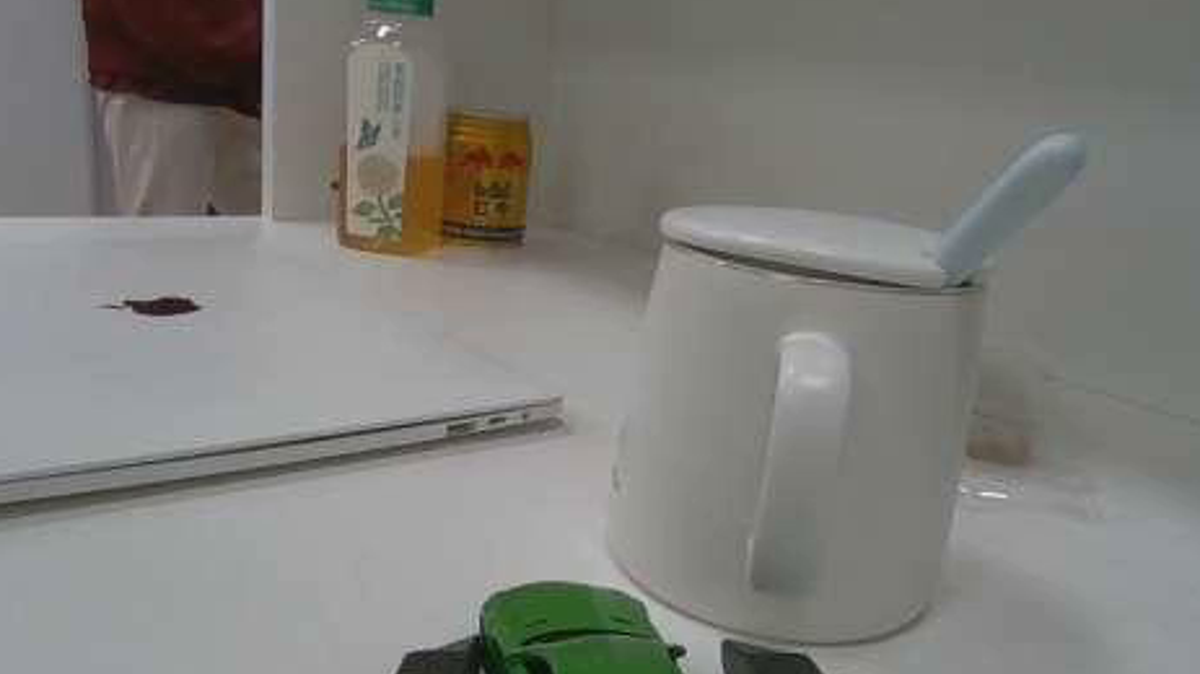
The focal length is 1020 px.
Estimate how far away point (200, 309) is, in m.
0.434
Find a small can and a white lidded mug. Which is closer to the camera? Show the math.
Small can: pixel (485, 177), depth ~ 69.2 cm
White lidded mug: pixel (804, 423), depth ~ 20.6 cm
Comparison: 20.6 < 69.2
Closer: white lidded mug
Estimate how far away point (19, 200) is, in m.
1.908
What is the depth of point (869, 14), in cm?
59.6
